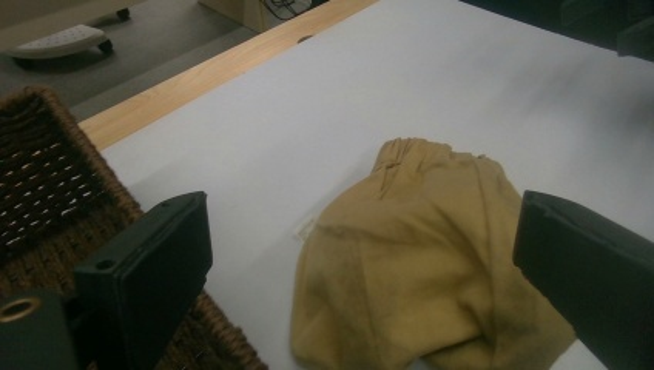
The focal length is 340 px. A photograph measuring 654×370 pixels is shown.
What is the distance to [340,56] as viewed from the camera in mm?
477

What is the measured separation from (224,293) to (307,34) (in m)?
0.443

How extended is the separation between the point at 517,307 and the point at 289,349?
159 millimetres

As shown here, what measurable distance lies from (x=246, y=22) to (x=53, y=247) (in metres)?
1.717

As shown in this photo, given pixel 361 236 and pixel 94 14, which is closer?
pixel 361 236

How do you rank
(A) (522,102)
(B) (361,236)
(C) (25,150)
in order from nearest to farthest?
1. (B) (361,236)
2. (C) (25,150)
3. (A) (522,102)

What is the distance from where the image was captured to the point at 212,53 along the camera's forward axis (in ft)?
5.219

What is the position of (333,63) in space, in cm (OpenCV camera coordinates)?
(0.9, -16.8, 46.5)

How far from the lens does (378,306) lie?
0.548ft

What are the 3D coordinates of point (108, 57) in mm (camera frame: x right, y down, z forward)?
(-1031, -601, 1565)

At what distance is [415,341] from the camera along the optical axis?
0.156 metres

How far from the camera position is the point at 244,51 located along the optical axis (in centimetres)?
52.0

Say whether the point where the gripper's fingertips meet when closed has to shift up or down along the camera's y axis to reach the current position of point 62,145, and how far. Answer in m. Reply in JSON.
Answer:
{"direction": "up", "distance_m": 0.039}

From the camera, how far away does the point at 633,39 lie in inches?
11.10

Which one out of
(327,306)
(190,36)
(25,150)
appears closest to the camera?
(327,306)

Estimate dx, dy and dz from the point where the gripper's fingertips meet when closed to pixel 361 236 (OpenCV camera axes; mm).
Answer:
(9, 21, 72)

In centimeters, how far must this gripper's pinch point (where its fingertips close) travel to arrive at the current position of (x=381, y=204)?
8.2

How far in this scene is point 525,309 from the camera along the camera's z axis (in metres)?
0.140

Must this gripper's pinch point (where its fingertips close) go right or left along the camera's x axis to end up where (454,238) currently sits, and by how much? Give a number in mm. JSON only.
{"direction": "right", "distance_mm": 51}

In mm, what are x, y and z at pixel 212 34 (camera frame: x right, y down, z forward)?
(-588, -768, 1699)

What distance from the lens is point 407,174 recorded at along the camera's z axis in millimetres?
256

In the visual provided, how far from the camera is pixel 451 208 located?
160 mm

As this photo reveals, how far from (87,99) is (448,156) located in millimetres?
1590

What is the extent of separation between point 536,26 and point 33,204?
710mm

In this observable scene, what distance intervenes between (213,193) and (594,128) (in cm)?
42.7

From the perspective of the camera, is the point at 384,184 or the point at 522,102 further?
the point at 522,102

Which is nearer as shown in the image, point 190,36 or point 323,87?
point 323,87
